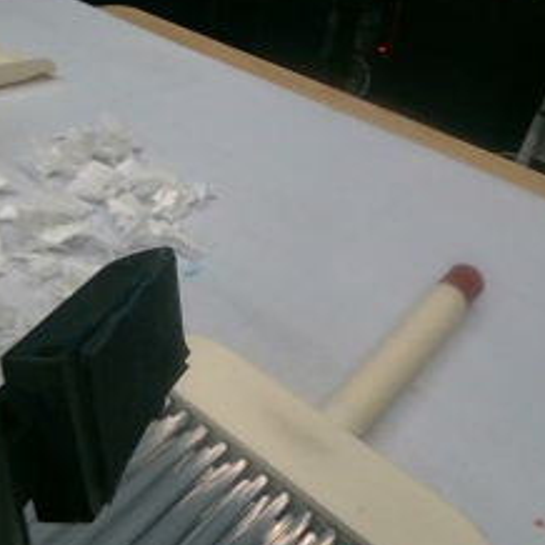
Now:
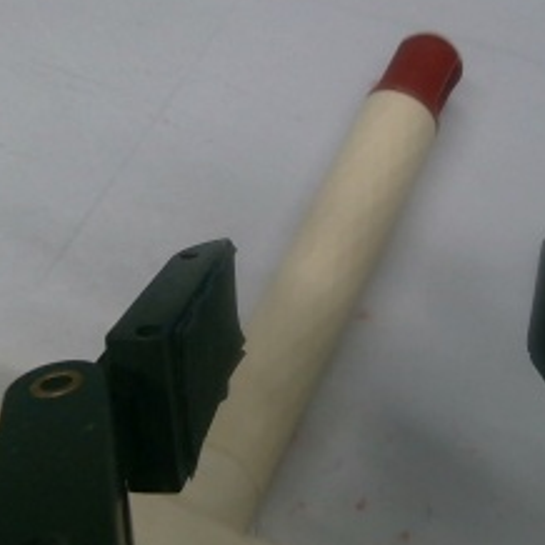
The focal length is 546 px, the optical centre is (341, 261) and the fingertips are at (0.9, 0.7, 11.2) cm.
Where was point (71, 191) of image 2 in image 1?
[262, 292]
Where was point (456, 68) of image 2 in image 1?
[481, 286]
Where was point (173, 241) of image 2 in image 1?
[315, 329]
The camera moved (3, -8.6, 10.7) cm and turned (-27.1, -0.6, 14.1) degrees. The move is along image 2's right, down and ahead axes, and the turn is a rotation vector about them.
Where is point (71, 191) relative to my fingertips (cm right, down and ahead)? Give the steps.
In image 1: (262, 292)
Lens distortion: small
With the camera's turn undone = (262, 292) rotated by (27.1, 0.6, -14.1) degrees = (239, 43)
Parallax in x = 239 − 71 = 168 px
Pixels from centre = 239 − 341 = -102 px
Depth = (focal length × move right − pixels from centre × move ahead) ÷ parallax = (546 × 3 − (-102) × 10.7) ÷ 168 = (1638 − (-1091.4)) ÷ 168 = 2729.4 ÷ 168 = 16.2 cm
Right of the camera = (x − centre x) × depth ÷ focal length = (71 − 341) × 16.2 ÷ 546 = -8.0 cm
Down from the camera = (y − centre y) × depth ÷ focal length = (191 − 261) × 16.2 ÷ 546 = -2.1 cm
From the fingertips = (right, down, depth) − fingertips = (-8.0, -2.1, 16.2) − (0.9, 0.7, 11.2) = (-8.9, -2.8, 5.0) cm
Between the fingers? no
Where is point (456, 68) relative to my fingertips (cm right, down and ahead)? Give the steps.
In image 1: (481, 286)
Lens distortion: small
With the camera's turn undone = (481, 286) rotated by (27.1, 0.6, -14.1) degrees = (471, -27)
Parallax in y = -27 − 68 = -95 px
Pixels from centre = -27 − 261 = -288 px
Depth = (focal length × move down − pixels from centre × move ahead) ÷ parallax = (546 × (-8.6) − (-288) × 10.7) ÷ (-95) = (-4695.6 − (-3081.6)) ÷ (-95) = -1614 ÷ (-95) = 17.0 cm
Right of the camera = (x − centre x) × depth ÷ focal length = (456 − 341) × 17.0 ÷ 546 = 3.6 cm
Down from the camera = (y − centre y) × depth ÷ focal length = (68 − 261) × 17.0 ÷ 546 = -6.0 cm
From the fingertips = (right, down, depth) − fingertips = (3.6, -6.0, 17.0) − (0.9, 0.7, 11.2) = (2.7, -6.7, 5.8) cm
Between the fingers? no
